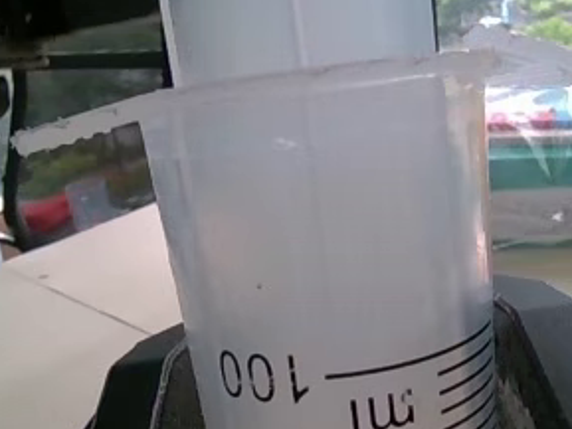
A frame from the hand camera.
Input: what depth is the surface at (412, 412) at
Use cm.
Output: ~7.4 centimetres.
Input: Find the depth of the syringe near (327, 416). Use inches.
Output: ~2.9 inches.
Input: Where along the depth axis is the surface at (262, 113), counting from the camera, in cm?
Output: ~7.1 centimetres.
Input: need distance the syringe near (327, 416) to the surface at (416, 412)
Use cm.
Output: ~0.9 centimetres.
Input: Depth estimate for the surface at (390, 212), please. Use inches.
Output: ~2.9 inches.
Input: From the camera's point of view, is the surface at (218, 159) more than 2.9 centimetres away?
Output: Yes.
